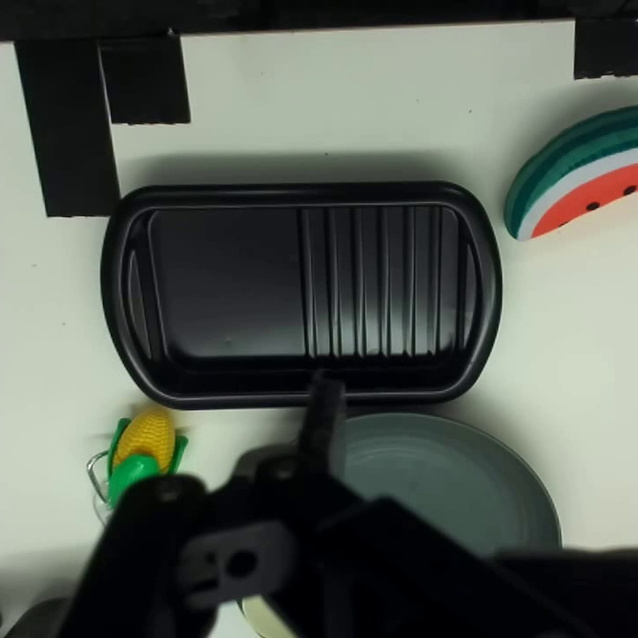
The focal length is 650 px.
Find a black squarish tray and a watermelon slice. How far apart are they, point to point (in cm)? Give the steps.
Black squarish tray: pixel (299, 292), depth ~ 44.6 cm
Watermelon slice: pixel (614, 174), depth ~ 38.5 cm
Gap in the image plane ~ 20.7 cm
Depth gap = 44.6 - 38.5 = 6.1 cm
Distance = sqrt(gap in the image plane**2 + depth gap**2) = sqrt(20.7**2 + 6.1**2) = 21.6 cm
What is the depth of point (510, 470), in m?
0.48
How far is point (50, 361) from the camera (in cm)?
46.2
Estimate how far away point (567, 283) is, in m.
0.45
